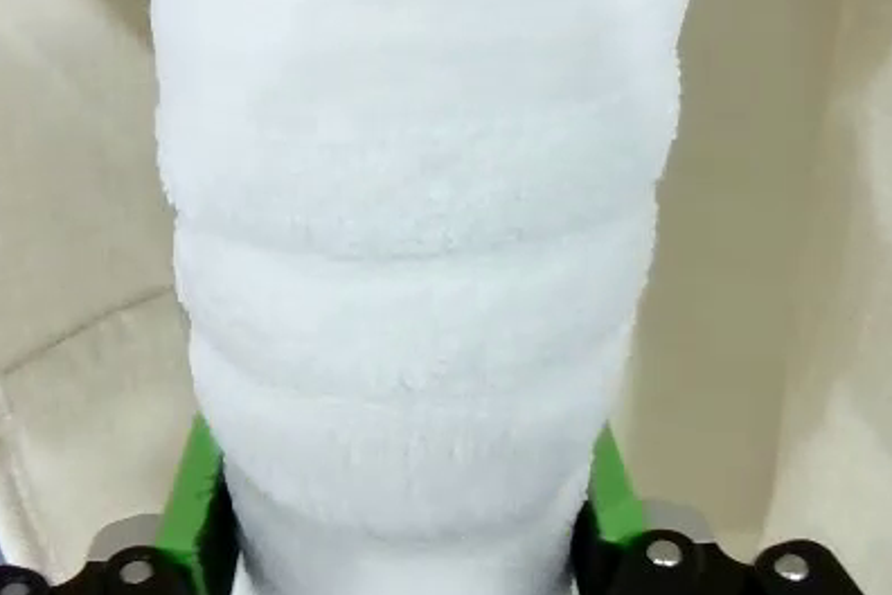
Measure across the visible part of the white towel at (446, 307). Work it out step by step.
Physical span ≈ 5.7 cm
Endpoints: (191, 321), (639, 297)
Span in the image = √((639 − 191)² + (321 − 297)²) = 449 px
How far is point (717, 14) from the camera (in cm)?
20.9
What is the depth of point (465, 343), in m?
0.092
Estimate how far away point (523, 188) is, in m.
0.085
